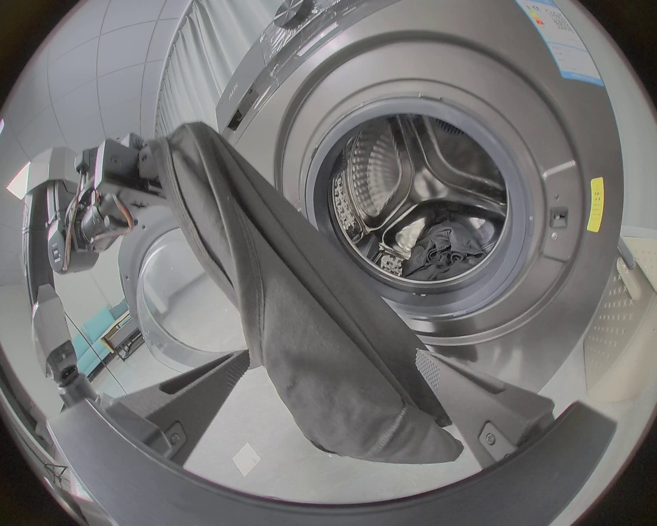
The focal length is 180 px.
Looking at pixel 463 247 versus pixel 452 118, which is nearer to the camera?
pixel 452 118

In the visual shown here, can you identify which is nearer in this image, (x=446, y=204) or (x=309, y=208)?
(x=309, y=208)

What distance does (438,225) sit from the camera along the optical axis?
1.278 feet

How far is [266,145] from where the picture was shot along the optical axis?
0.267 metres

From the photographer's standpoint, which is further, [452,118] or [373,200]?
[373,200]

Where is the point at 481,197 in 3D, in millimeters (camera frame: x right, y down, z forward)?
(377, -161, 341)

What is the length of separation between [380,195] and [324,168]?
0.310 metres

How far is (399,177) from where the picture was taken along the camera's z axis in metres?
0.431

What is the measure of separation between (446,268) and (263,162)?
427 mm

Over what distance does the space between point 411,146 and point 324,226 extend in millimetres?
311

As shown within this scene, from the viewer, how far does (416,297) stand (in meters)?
0.312

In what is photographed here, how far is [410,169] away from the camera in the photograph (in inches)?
15.59

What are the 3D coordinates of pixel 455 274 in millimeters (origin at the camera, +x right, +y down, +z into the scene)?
(250, 23, 305)

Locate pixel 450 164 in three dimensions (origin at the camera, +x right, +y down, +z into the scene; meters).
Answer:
(0.290, -0.234, 0.339)

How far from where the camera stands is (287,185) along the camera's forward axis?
0.992ft

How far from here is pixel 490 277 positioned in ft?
0.634

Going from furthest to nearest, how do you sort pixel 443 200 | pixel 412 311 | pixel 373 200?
pixel 373 200, pixel 443 200, pixel 412 311

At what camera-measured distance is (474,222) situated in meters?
0.393

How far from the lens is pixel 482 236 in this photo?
0.396 metres

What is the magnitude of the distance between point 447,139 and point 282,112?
1.211 ft

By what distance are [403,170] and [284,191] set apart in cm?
31.4

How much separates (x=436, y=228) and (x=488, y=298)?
24.1 centimetres

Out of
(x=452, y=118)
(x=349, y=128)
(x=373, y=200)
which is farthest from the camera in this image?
(x=373, y=200)
